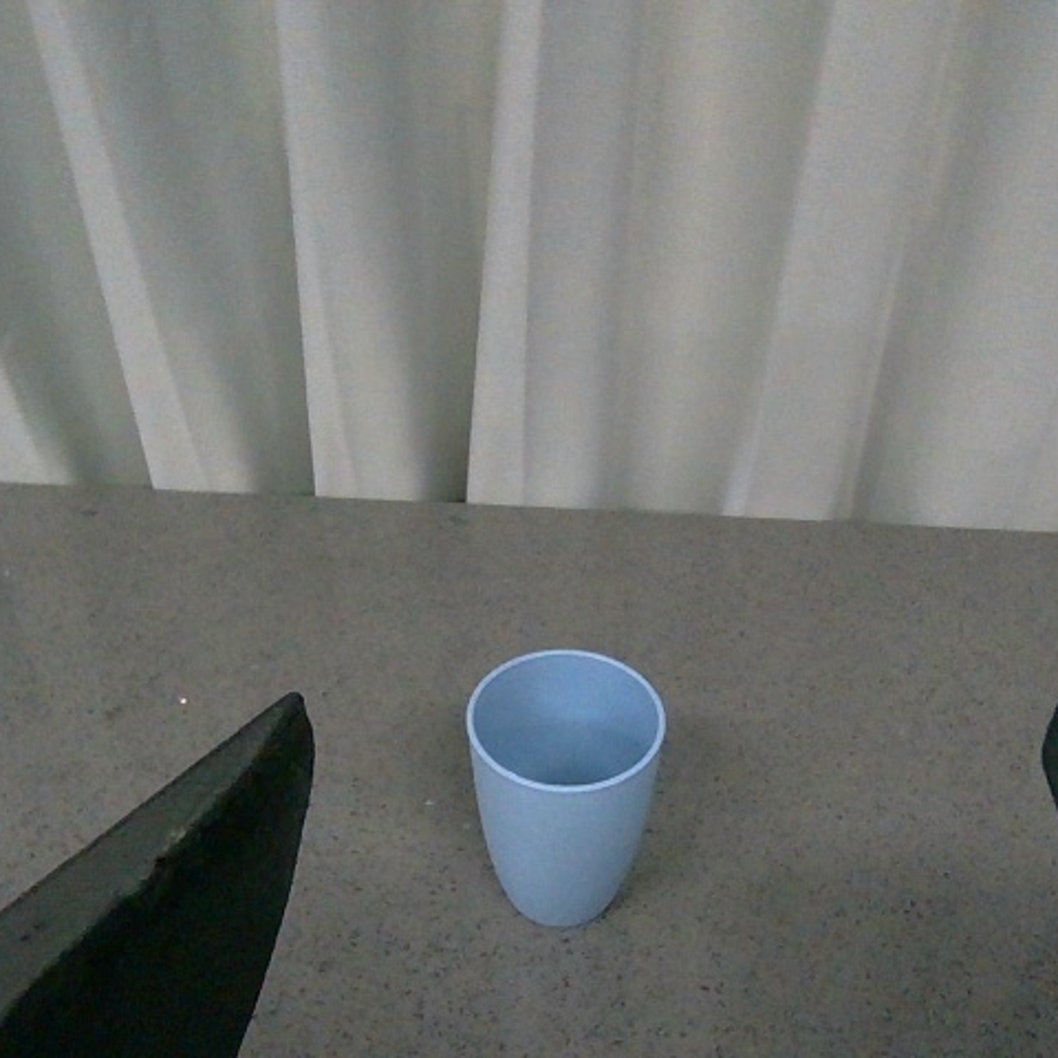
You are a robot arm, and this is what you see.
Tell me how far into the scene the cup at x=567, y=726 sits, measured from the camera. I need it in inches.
~15.5 in
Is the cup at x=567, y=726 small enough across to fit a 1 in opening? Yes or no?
No
